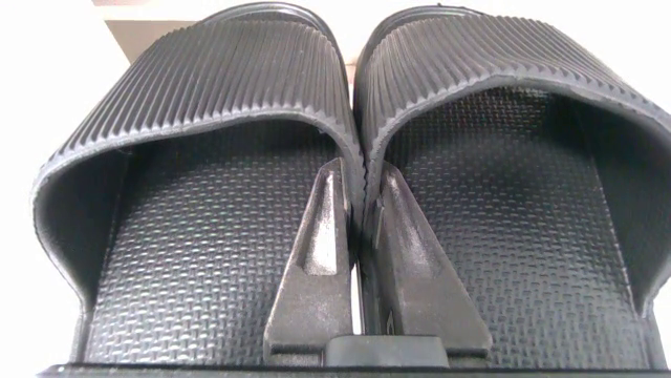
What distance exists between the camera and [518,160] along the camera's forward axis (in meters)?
0.167

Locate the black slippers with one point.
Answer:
[210, 125]

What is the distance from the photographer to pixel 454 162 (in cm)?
16.0
